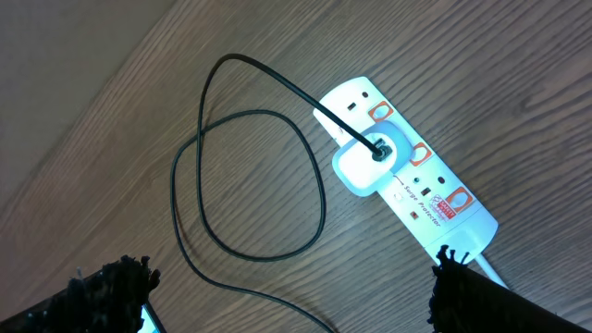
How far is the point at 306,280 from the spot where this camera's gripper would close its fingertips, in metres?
0.274

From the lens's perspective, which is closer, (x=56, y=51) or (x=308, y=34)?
(x=308, y=34)

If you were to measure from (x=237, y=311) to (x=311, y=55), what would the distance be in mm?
329

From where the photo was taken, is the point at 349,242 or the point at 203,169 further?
the point at 203,169

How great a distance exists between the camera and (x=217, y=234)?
1.280 feet

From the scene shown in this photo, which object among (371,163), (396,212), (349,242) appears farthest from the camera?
(349,242)

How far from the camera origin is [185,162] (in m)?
0.406

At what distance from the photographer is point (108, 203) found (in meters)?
0.457

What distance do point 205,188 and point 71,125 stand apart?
0.911 feet

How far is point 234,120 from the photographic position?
0.379m

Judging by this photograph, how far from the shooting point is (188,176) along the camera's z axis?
0.404 metres

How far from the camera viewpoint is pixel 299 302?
353 mm

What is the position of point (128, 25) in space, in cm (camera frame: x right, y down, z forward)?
(-22.4, -18.9, 40.3)

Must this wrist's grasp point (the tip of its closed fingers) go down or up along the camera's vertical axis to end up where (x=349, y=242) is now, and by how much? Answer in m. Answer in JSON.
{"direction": "down", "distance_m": 0.051}

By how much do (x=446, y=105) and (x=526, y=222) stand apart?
13.1 cm

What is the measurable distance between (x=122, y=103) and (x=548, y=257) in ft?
1.794

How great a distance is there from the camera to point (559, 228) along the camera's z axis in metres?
0.267

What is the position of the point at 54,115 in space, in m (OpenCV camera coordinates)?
(-0.364, -0.076, 0.452)

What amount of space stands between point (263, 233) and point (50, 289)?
0.423m

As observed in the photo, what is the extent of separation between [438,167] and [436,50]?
0.120 meters

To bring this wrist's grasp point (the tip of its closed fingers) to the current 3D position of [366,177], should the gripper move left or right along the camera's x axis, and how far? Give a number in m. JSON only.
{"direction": "right", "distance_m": 0.066}

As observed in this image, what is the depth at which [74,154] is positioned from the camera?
482mm

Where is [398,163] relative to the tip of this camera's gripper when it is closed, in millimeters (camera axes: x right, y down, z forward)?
(91, -37, 166)

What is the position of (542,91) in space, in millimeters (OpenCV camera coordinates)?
(226, -67, 269)

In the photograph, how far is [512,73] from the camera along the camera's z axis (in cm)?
27.7

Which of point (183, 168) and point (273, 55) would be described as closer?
point (273, 55)

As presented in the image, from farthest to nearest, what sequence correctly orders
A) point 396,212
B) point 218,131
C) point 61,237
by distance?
point 61,237, point 218,131, point 396,212
